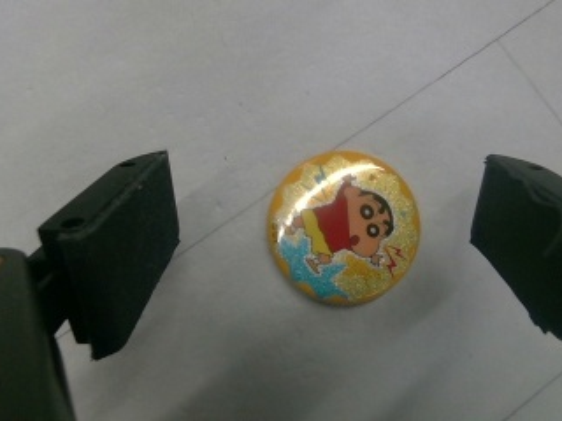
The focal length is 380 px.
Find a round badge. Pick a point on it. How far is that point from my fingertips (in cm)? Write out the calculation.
Where the fingertips would meet: pixel (317, 194), depth ≈ 10.8 cm
Round badge: pixel (343, 220), depth ≈ 10.8 cm
Ahead = object depth − fingertip depth = 10.8 − 10.8 = 0.0 cm
Right of the fingertips ≈ 0.7 cm
Down from the fingertips ≈ 0.7 cm
Straight-line distance = √(ahead² + right² + down²) = √(0.0² + 0.7² + 0.7²) = 1.0 cm
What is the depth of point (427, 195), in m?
0.116
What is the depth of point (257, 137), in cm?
11.6
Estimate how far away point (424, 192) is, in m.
0.116
